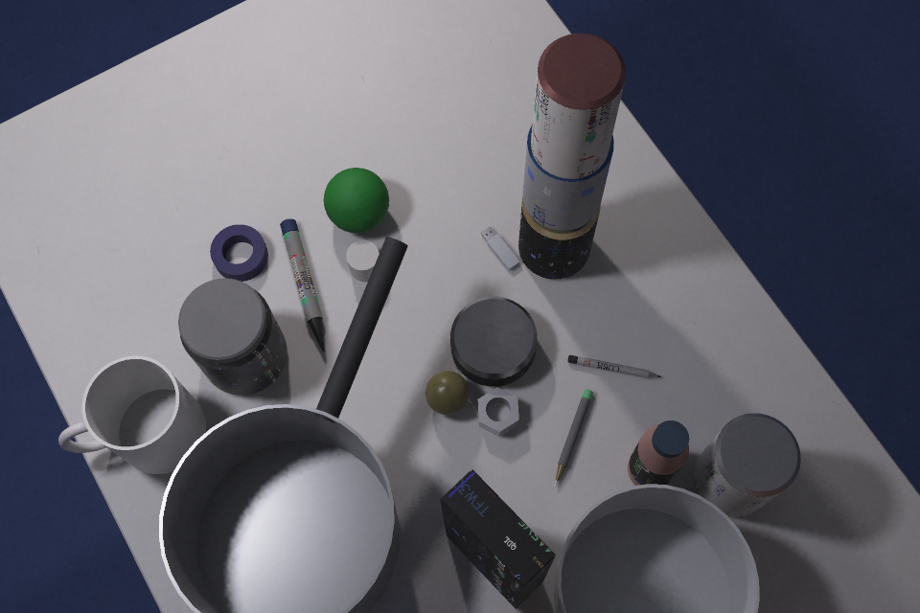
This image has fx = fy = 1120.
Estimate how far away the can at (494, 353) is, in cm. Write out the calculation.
Physical size ≈ 8.8 cm
Edges: (494, 297), (494, 386)
Size in the image = 386 - 297 = 89 px
Depth = focal length × physical size / size in the image = 1120 × 8.8 / 89 = 110.7 cm
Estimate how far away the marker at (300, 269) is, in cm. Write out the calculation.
Physical size ≈ 14.5 cm
Edges: (287, 220), (323, 351)
Size in the image = √((323 - 287)² + (351 - 220)²) = 136 px
Depth = focal length × physical size / size in the image = 1120 × 14.5 / 136 = 119.4 cm
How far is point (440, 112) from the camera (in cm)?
121.1
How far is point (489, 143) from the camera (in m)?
1.197
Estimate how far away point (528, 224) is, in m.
1.051
